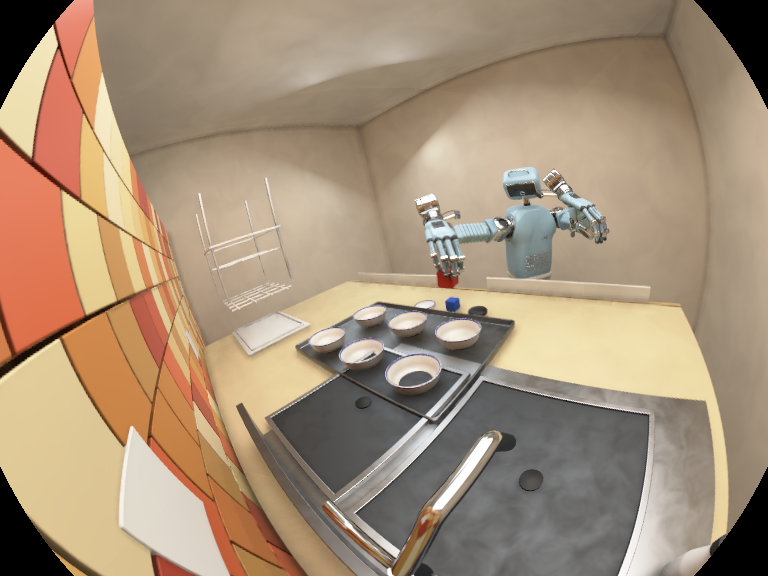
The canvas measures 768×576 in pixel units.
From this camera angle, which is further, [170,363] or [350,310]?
[350,310]

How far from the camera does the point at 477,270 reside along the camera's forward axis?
2377mm

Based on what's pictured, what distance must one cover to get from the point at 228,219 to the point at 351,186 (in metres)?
1.425

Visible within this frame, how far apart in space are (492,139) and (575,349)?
1.886 metres

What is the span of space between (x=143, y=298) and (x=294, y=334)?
883 mm

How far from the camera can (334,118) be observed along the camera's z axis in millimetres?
2272

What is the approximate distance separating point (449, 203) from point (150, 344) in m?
2.450

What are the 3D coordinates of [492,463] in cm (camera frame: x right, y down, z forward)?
(19.7, 31.8, 35.7)

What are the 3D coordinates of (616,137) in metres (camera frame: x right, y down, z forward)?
(1.653, -1.070, 1.038)

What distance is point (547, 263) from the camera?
114.0 centimetres

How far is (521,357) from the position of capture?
64.7 centimetres

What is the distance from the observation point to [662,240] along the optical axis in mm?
1029

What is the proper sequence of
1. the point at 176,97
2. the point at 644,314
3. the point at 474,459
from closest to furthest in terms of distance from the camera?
the point at 474,459, the point at 644,314, the point at 176,97

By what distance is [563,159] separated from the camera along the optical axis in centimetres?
142.4

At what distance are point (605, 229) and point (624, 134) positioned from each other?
1.455 meters

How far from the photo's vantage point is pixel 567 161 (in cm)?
140.7

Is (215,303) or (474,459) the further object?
(215,303)

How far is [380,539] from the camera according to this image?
0.258 meters

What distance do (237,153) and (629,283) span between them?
3501 mm

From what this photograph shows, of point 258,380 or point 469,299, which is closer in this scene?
point 258,380

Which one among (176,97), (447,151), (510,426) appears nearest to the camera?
(510,426)

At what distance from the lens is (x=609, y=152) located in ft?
3.713

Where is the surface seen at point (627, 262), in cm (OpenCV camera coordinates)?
(185.7, -19.4, 130.8)
